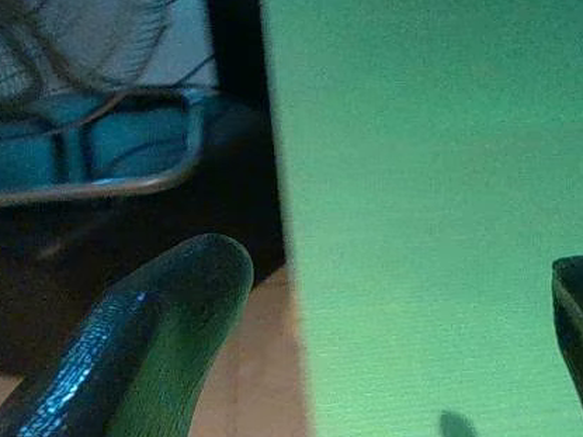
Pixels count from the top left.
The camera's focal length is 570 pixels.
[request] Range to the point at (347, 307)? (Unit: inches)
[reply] Its depth is about 10.5 inches.
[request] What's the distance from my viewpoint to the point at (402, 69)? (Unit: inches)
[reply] 16.6 inches, roughly.
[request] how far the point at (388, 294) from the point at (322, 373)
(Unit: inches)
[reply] Straight line: 2.1 inches.
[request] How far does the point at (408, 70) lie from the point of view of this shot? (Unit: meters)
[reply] 0.419 meters from the camera.
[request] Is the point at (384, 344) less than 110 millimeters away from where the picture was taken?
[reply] no
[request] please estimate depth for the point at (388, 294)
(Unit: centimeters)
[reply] Depth: 27.2 centimeters.
